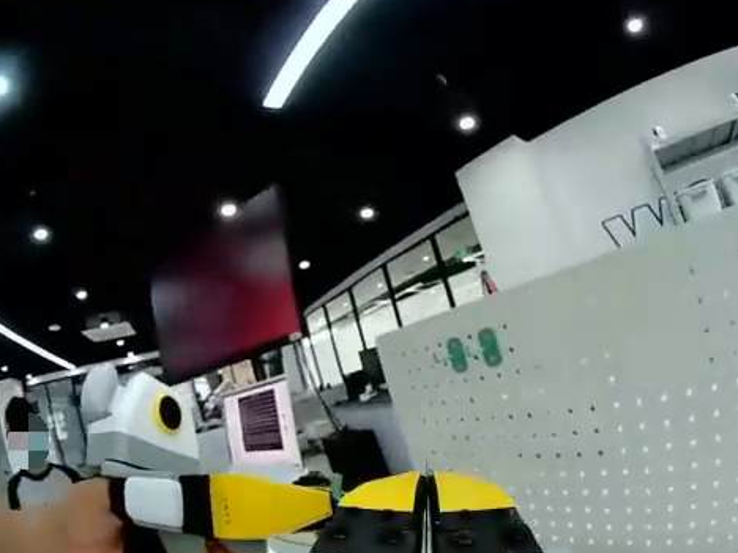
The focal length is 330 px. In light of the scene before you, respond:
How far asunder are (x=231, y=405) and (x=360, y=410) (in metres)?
1.874

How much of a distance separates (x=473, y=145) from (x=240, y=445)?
314.8cm

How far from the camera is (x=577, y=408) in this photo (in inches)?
10.35

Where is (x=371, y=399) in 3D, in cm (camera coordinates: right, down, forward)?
(0.1, 101.7, 264.6)

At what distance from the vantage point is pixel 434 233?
431.7 cm

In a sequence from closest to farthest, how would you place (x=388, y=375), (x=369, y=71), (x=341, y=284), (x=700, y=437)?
(x=700, y=437)
(x=388, y=375)
(x=369, y=71)
(x=341, y=284)

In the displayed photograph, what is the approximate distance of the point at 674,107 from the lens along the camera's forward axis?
149.5cm

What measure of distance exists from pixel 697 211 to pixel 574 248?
46.99 inches

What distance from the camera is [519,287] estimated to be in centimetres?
31.7

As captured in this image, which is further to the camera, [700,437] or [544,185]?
[544,185]

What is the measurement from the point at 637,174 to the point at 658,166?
70.7 cm

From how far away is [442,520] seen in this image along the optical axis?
0.066 metres

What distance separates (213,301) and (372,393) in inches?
87.79

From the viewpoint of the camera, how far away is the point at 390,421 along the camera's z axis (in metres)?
2.301

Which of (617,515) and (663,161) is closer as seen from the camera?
(617,515)

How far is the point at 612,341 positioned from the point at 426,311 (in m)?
4.265

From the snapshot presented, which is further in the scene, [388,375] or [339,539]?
[388,375]

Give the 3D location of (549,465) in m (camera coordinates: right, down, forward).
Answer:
(0.195, 0.208, 0.285)

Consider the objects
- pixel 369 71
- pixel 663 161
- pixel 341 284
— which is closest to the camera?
pixel 663 161

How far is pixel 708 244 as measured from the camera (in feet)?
0.524

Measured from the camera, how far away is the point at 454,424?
40.2 cm

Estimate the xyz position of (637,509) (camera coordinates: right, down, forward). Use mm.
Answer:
(266, 234, 191)

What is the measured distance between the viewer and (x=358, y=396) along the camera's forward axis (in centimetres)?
289.0
